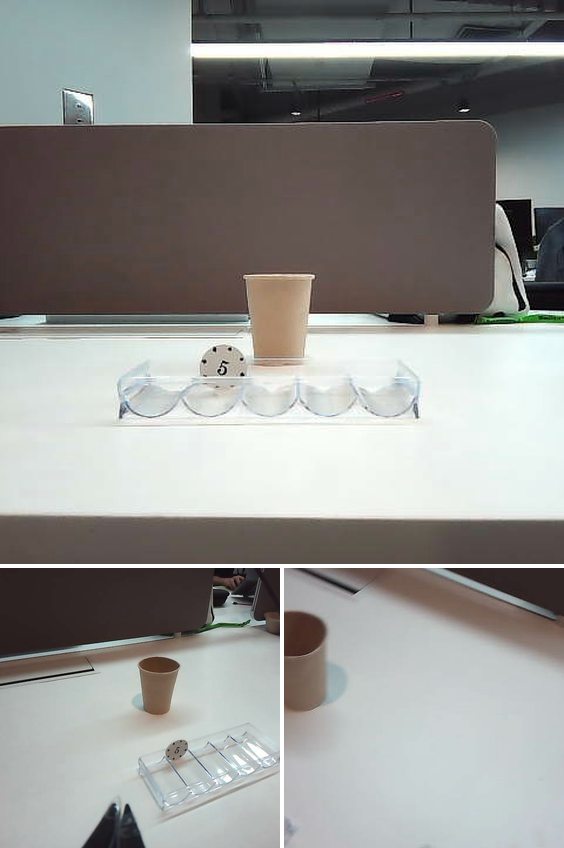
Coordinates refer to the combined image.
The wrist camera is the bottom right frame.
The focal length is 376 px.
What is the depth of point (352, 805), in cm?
37.4
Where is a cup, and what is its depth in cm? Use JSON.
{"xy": [292, 658], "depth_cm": 36.5}
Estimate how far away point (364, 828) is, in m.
0.36
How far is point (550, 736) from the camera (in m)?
0.47
